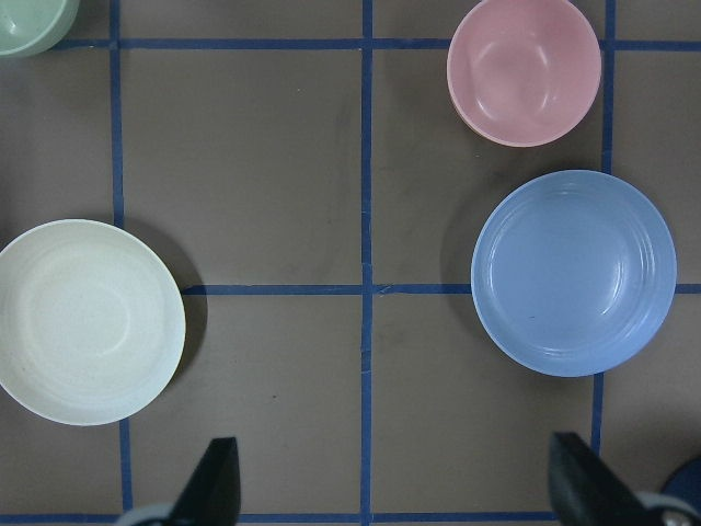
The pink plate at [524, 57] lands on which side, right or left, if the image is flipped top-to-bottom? right
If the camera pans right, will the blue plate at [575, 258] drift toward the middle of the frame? yes
